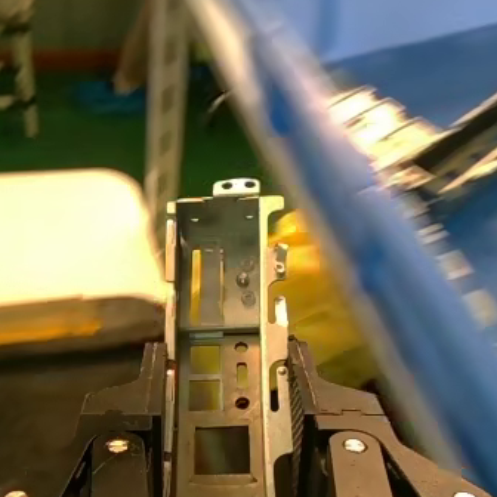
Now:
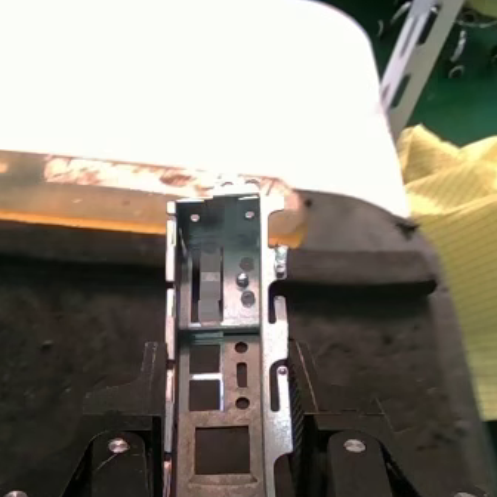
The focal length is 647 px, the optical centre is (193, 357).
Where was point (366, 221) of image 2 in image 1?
[139, 306]
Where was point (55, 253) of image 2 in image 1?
out of view
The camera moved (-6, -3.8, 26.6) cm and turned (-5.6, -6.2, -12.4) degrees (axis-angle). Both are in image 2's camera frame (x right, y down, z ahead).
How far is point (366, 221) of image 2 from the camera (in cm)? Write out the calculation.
Same point in image 1: (139, 306)
Lens distortion: small
Corrected for the turn = (139, 306) rotated by (5.6, 6.2, 12.4) degrees = (228, 239)
Shift in x = 228 - 366 = -138 px
Pixels from centre = 228 - 193 = 35 px
Depth = (focal length × move right - pixels from centre × move ahead) / shift = (647 × (-6) - 35 × 26.6) / (-138) = (-3882 - 931) / (-138) = -4813 / (-138) = 34.9 cm
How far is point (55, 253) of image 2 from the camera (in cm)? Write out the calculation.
Same point in image 1: out of view, so can't triangulate
Depth ≈ 28.4 cm
